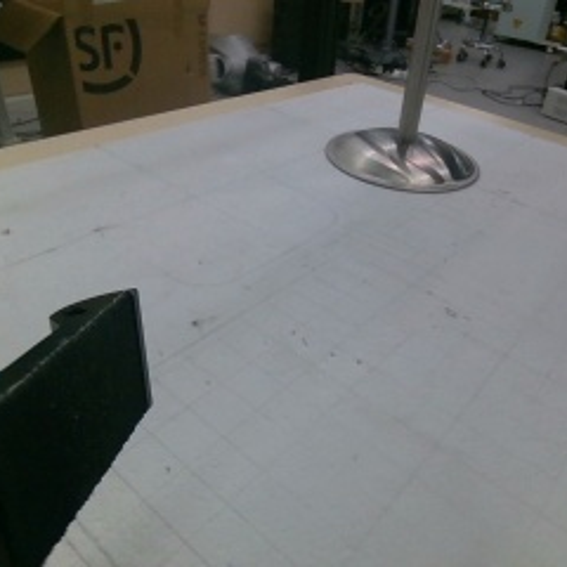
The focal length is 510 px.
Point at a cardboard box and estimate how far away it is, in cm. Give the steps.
Position in the image: (116, 53)
Edge pixels: (29, 67), (206, 67)
Size in the image = 206 - 29 = 177 px
Physical size ≈ 55.2 cm
Distance from the camera = focal length * physical size / size in the image = 510 * 55.2 / 177 = 159.1 cm
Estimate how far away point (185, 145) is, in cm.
47.7
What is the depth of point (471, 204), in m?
0.441
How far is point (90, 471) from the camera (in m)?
0.075
